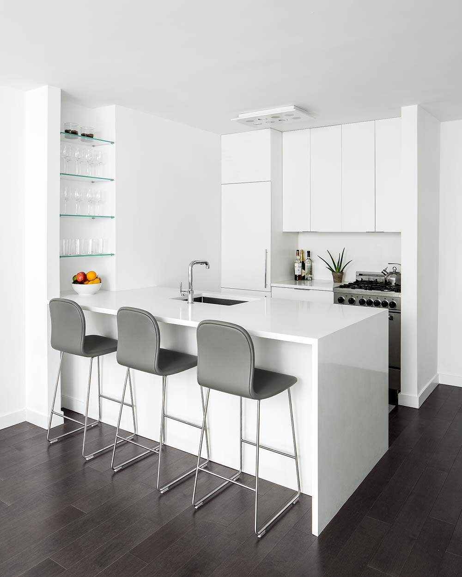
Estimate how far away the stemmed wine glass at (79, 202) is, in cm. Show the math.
Opposite edges: (78, 190), (78, 214)
Physical size ≈ 20.7 cm
Size in pixels = 214 - 190 = 24 px
Focal length ≈ 490 px
Distance = focal length * physical size / size in pixels = 490 * 20.7 / 24 = 422.6 cm
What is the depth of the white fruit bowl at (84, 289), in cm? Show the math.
Opposite edges: (72, 286), (101, 286)
Physical size ≈ 23.5 cm
Size in pixels = 101 - 72 = 29 px
Distance = focal length * physical size / size in pixels = 490 * 23.5 / 29 = 397.1 cm
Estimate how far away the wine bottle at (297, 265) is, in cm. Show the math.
Opposite edges: (298, 249), (298, 280)
Physical size ≈ 35.4 cm
Size in pixels = 280 - 249 = 31 px
Distance = focal length * physical size / size in pixels = 490 * 35.4 / 31 = 559.5 cm
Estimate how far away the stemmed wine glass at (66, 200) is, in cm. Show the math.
Opposite edges: (66, 187), (65, 214)
Physical size ≈ 21.6 cm
Size in pixels = sqrt((66 - 65)^2 + (214 - 187)^2) = 27 px
Distance = focal length * physical size / size in pixels = 490 * 21.6 / 27 = 392.0 cm
